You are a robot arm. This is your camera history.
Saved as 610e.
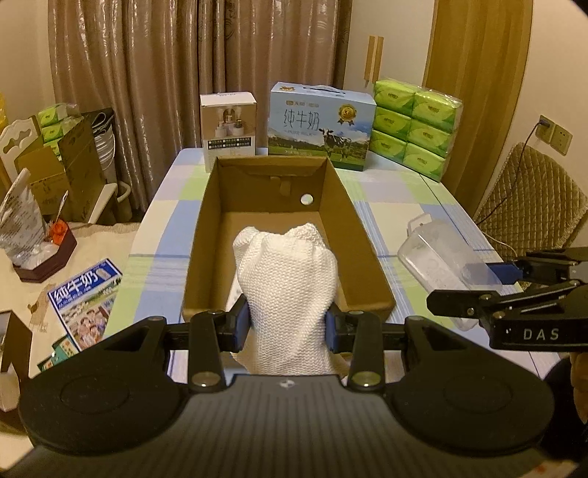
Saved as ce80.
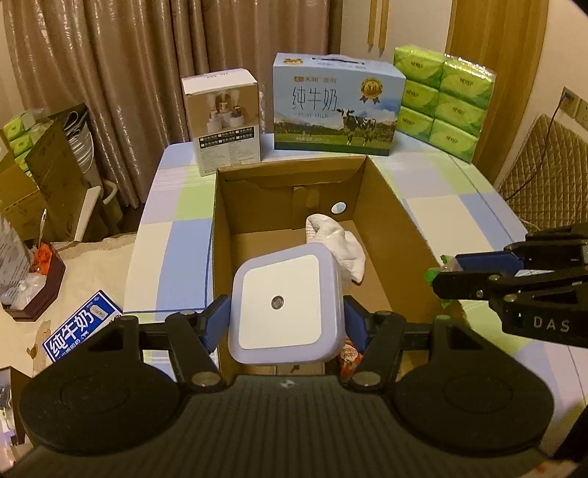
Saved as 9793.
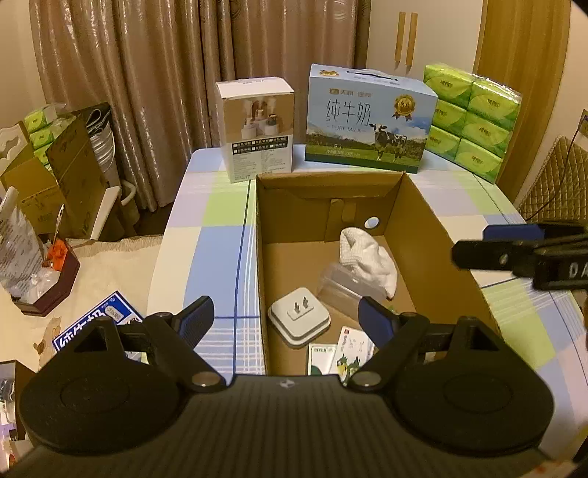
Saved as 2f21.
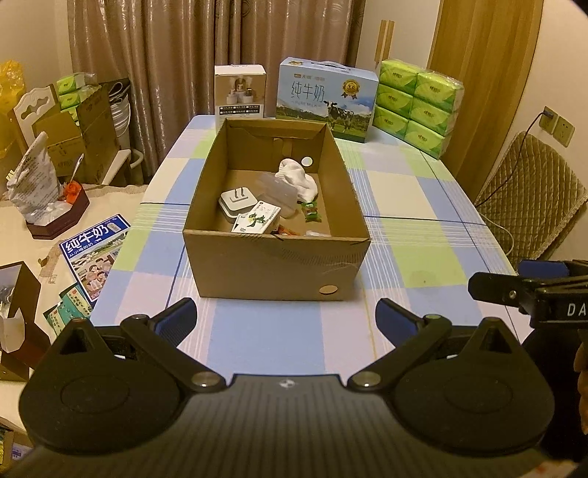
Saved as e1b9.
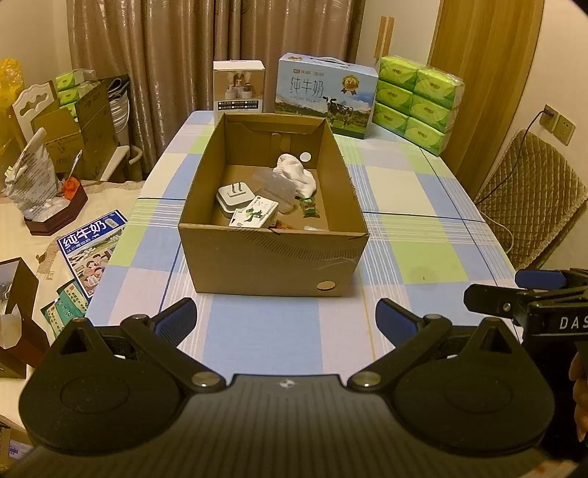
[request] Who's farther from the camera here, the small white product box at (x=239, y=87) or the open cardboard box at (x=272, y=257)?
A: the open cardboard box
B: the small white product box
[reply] B
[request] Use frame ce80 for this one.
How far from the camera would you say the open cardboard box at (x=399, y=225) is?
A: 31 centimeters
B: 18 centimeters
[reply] A
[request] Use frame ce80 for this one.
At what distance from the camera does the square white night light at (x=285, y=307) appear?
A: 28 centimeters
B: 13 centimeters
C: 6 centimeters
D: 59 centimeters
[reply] B
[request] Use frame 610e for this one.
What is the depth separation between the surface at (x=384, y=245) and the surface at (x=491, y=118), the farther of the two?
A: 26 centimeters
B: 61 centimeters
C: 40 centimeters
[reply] A
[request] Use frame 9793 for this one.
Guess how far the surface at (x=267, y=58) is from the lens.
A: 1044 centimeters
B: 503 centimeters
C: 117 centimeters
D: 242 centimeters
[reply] C
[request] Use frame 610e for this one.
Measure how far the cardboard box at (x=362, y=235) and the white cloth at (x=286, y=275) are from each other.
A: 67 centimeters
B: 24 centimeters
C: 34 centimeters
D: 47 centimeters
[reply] B
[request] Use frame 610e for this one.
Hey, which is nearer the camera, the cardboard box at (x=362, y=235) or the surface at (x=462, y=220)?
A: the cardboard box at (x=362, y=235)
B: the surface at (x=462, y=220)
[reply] A
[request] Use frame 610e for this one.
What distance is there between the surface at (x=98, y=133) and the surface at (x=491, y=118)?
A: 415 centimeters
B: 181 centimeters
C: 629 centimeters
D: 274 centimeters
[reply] B
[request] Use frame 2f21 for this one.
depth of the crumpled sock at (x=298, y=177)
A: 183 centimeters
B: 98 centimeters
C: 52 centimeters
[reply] C
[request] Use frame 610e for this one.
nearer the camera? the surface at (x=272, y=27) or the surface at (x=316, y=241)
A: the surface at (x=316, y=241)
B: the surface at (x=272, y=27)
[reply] A
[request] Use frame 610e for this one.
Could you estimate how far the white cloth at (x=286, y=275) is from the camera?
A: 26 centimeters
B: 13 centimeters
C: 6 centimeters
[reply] B
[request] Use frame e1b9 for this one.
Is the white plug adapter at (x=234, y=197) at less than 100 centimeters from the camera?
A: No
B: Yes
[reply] B
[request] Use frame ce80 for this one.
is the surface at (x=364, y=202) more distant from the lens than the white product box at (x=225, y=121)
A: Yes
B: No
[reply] B
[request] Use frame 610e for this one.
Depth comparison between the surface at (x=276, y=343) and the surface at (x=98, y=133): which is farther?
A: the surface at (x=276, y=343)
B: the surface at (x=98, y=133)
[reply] B
